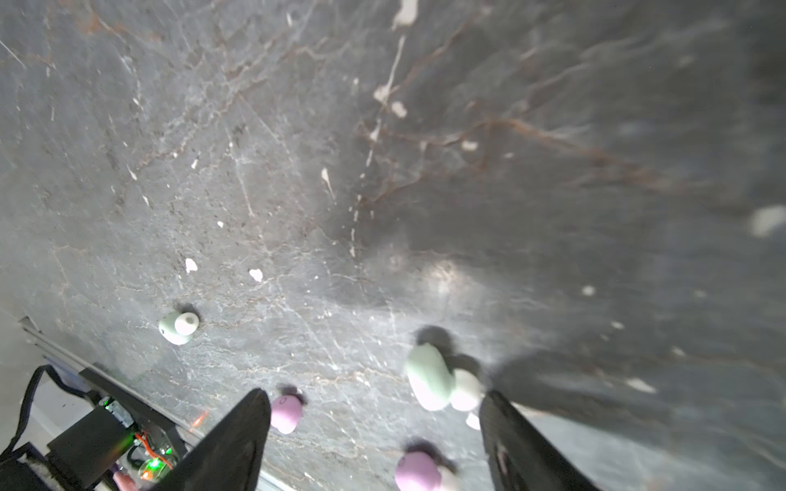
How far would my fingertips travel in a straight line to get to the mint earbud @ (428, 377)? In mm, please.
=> 21
